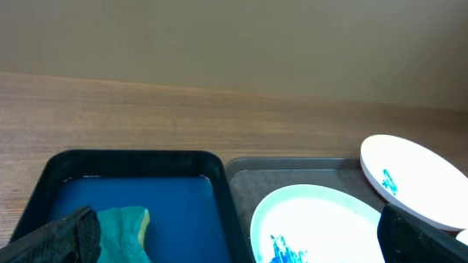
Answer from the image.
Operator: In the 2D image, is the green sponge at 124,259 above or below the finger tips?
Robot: below
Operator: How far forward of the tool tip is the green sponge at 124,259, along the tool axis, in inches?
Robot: 3.3
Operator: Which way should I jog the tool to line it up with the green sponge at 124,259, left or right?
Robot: left
